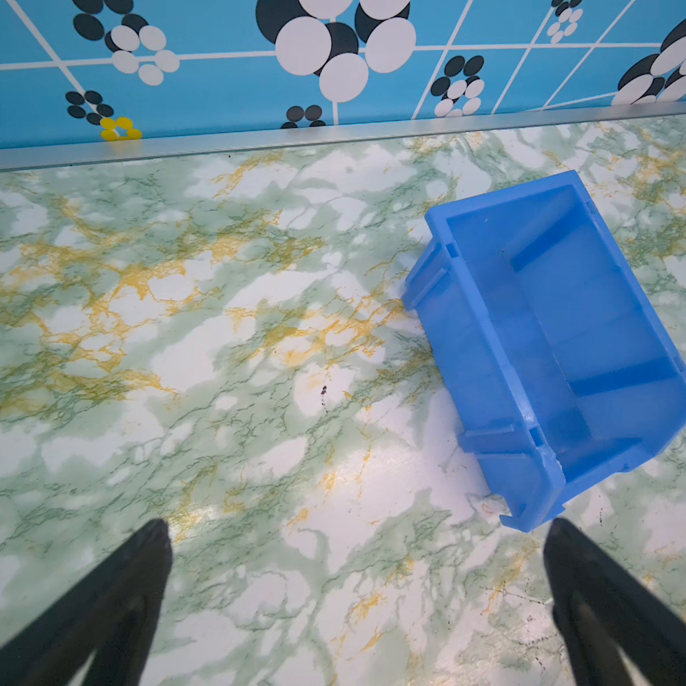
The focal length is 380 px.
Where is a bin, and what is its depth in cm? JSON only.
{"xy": [548, 334], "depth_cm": 40.4}
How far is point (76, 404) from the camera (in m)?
0.308
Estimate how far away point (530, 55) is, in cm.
46.2
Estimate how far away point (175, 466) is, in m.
0.310
